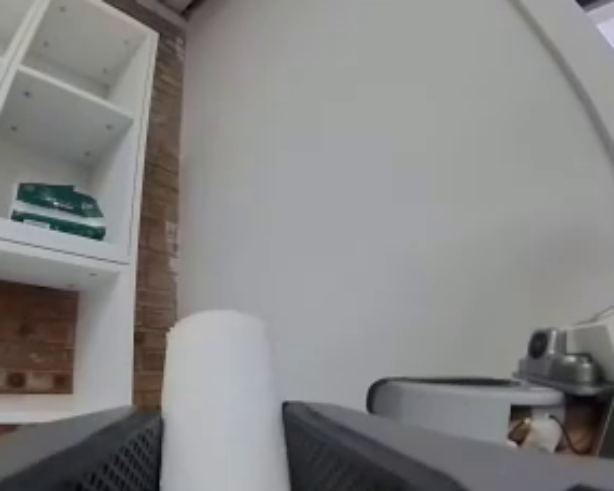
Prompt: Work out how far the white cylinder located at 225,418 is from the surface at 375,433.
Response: approximately 4.7 centimetres

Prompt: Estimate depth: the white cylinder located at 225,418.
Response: approximately 9.7 centimetres

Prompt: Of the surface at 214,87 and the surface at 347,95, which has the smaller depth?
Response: the surface at 347,95

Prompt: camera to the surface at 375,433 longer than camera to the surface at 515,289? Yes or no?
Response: no

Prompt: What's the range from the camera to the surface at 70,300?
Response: approximately 67.3 centimetres

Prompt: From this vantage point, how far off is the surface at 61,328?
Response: approximately 63.8 centimetres

